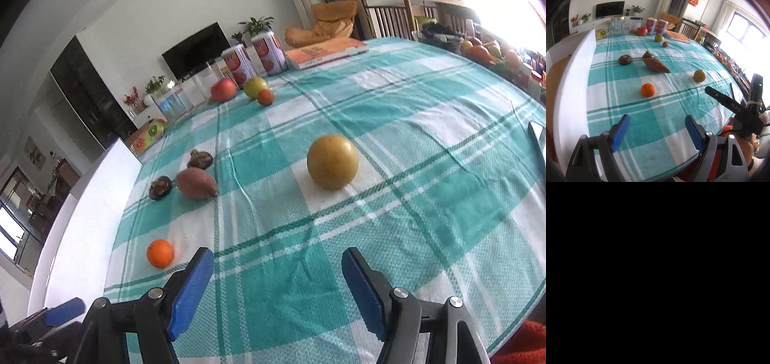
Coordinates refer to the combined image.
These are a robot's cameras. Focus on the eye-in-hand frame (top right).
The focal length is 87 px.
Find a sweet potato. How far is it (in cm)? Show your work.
Pixel: (656, 65)
Opposite edges: (643, 59), (670, 71)
Size in pixels = sqrt((670 - 643)^2 + (71 - 59)^2) = 30 px
Actual size: about 9.5 cm
Depth = focal length * actual size / size in pixels = 87 * 9.5 / 30 = 27.6 cm
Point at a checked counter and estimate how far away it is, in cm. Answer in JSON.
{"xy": [633, 78], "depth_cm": 23.8}
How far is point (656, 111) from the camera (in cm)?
19.8
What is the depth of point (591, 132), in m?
0.130
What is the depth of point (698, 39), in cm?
185.6
